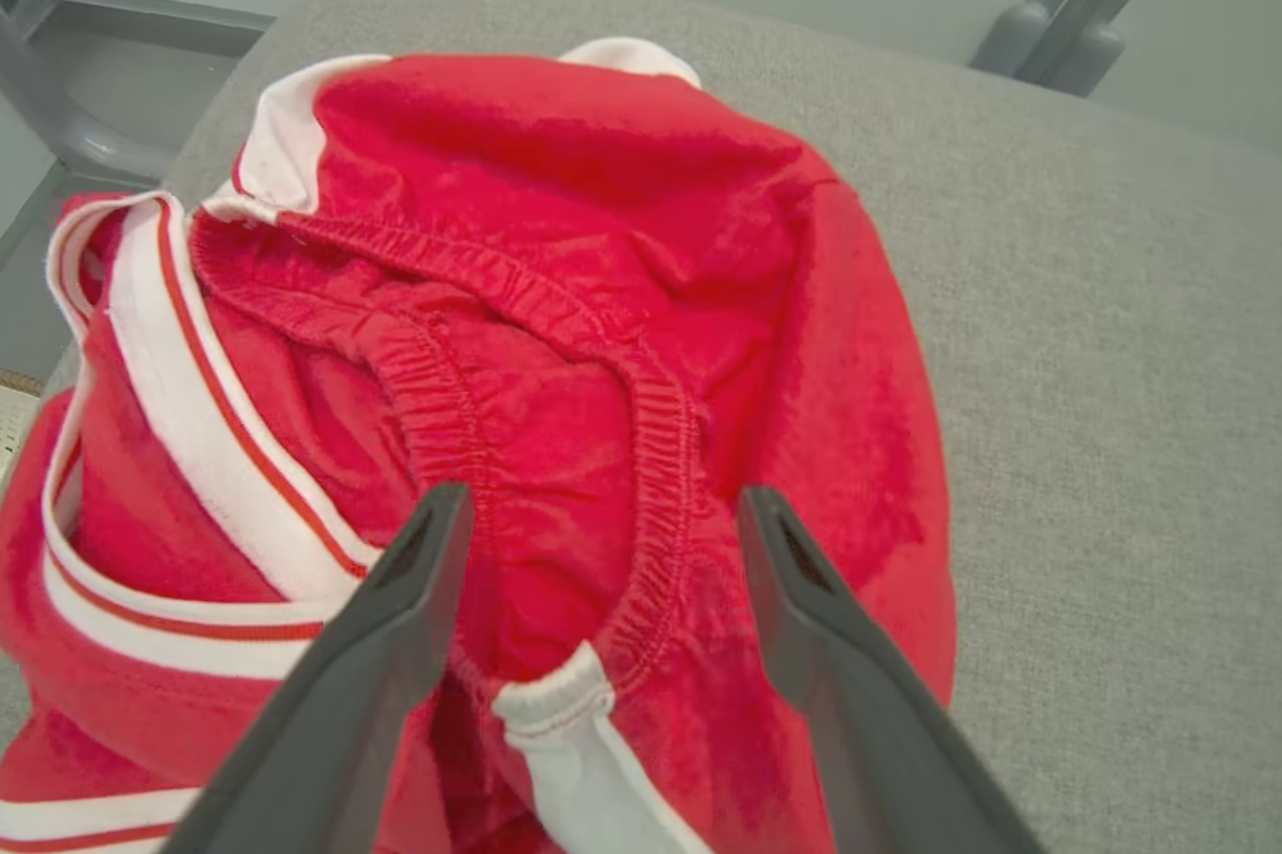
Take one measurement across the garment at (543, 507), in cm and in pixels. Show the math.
Real size ~ 22.4 cm
Opposite edges: (2, 507), (946, 507)
Size in the image = 946 - 2 = 944 px
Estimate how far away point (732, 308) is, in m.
0.177
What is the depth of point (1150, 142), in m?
0.298
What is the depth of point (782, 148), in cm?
16.4
